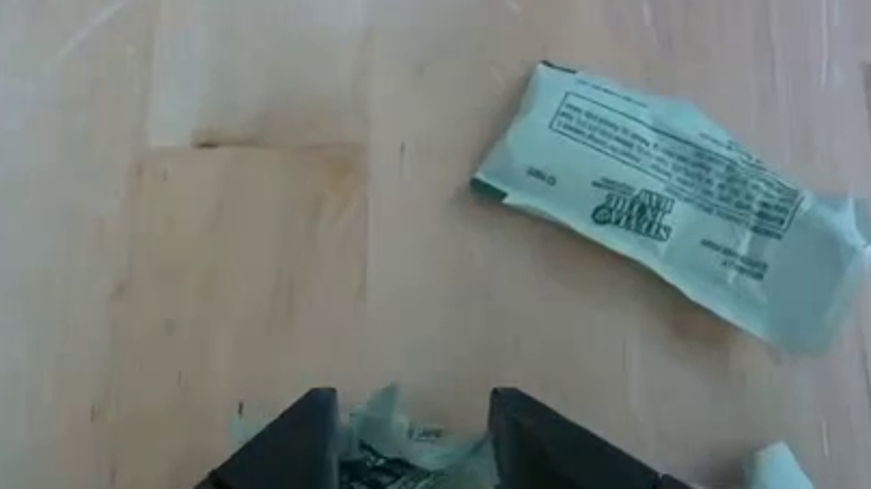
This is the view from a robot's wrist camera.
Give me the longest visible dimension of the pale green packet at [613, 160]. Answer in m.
0.061 m
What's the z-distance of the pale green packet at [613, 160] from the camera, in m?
0.120 m
